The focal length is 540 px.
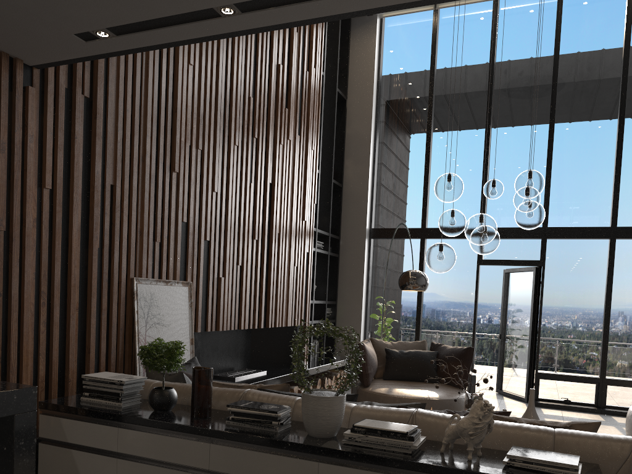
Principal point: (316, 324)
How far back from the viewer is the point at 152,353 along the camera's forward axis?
9.59 ft

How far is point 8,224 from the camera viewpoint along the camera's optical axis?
3.12m

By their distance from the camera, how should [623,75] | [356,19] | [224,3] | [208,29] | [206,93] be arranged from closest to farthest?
[224,3], [208,29], [206,93], [623,75], [356,19]

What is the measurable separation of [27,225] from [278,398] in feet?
5.94

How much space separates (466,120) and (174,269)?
5.57 m

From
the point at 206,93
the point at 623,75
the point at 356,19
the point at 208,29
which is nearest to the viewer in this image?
the point at 208,29

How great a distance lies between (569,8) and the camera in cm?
749

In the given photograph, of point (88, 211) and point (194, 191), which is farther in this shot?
point (194, 191)

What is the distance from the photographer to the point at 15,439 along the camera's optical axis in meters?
1.06

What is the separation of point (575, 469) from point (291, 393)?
162cm

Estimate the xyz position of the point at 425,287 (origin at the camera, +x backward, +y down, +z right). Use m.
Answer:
(-5.63, -0.39, 1.14)

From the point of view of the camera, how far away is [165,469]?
2.75m

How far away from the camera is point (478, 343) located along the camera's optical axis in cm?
1252

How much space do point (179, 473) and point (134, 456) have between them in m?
0.29

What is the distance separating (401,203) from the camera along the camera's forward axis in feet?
27.8

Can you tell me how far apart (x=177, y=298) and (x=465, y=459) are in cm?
295

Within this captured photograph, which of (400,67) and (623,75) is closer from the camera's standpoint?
(623,75)

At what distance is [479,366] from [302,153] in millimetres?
7516

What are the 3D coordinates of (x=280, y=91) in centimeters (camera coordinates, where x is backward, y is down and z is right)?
(-601, -260, -39)

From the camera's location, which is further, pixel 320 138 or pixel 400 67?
pixel 400 67

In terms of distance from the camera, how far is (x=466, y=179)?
8.09 meters

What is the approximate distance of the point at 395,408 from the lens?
110 inches

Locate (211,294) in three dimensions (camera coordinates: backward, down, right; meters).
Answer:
(-5.04, -0.28, -0.98)
